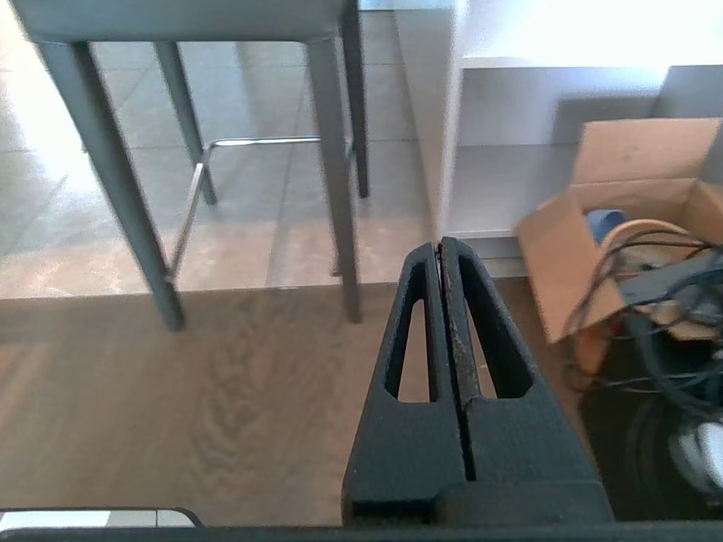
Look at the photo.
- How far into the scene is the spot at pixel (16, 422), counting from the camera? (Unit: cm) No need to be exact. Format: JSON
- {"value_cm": 84}
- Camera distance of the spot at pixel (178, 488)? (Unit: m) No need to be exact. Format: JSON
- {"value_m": 0.74}
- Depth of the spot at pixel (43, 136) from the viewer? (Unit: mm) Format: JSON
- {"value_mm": 1513}
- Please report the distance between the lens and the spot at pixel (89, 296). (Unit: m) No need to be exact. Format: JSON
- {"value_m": 1.03}
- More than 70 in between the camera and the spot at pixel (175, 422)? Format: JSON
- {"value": false}
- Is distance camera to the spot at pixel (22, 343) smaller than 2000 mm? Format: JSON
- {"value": true}
